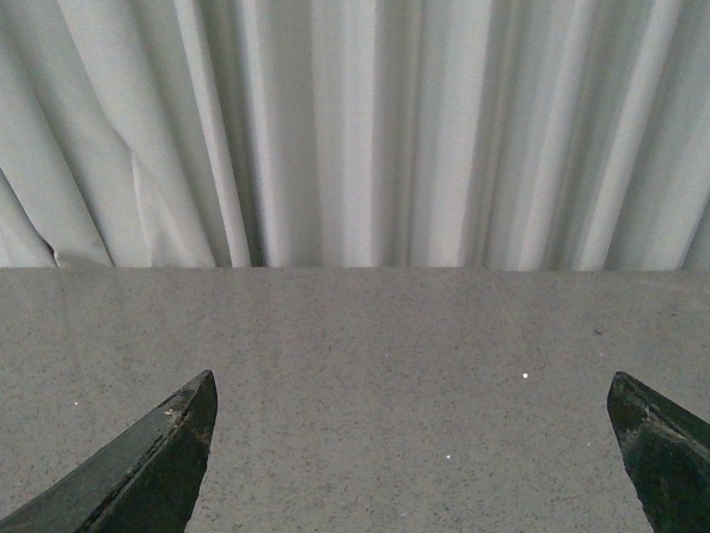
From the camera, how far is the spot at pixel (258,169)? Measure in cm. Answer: 65.2 cm
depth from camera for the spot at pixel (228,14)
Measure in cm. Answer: 57.4 cm
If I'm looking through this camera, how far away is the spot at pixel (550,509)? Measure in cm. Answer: 37.0 cm
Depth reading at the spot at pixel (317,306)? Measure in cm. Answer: 62.7 cm
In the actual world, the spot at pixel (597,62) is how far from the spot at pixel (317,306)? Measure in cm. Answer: 46.9 cm
